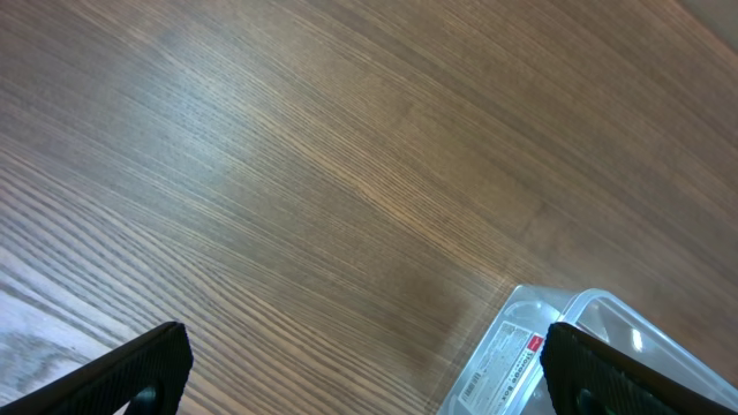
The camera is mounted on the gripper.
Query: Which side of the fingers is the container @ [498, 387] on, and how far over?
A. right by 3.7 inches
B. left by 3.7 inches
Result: A
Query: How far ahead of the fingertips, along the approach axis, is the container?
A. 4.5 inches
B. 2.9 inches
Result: A
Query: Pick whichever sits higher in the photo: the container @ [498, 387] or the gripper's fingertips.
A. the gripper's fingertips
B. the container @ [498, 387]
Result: A
